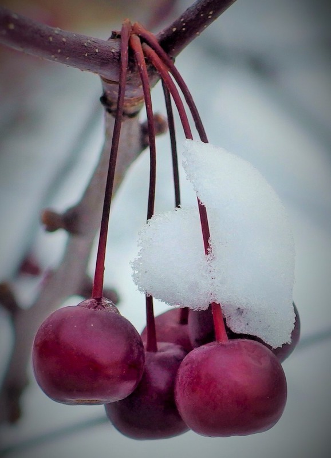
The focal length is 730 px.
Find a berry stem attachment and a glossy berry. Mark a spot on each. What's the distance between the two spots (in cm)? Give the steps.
Berry stem attachment: at (112, 164), depth ≈ 7.3 cm
Glossy berry: at (88, 354), depth ≈ 6.6 cm
Difference across the image ≈ 1.8 cm
Depth difference = 7.3 − 6.6 = 0.7 cm
Straight-line distance = √(difference across the image² + depth difference²) = √(1.8² + 0.7²) = 1.9 cm
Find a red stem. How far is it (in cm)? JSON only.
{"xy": [152, 173], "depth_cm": 7.7}
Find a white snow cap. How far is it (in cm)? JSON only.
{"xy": [233, 248], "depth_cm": 7.2}
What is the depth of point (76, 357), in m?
0.07
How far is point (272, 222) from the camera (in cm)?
7.3
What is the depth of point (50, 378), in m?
0.07
